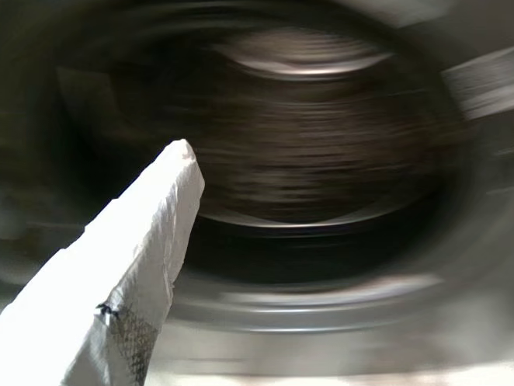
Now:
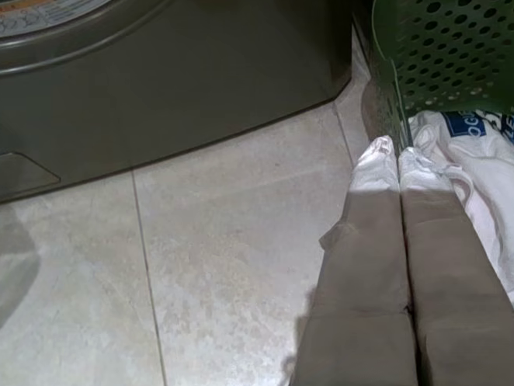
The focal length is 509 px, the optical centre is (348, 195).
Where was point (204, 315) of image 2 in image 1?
out of view
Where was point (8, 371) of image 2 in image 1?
out of view
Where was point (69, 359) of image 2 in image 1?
out of view
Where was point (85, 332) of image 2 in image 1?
out of view
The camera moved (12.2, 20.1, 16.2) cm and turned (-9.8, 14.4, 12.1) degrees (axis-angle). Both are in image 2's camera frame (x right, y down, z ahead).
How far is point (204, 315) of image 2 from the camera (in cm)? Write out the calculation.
In image 1: out of view, so can't triangulate
Depth ≈ 70.8 cm
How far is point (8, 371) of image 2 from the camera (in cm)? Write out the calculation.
In image 1: out of view, so can't triangulate
Depth ≈ 68.4 cm
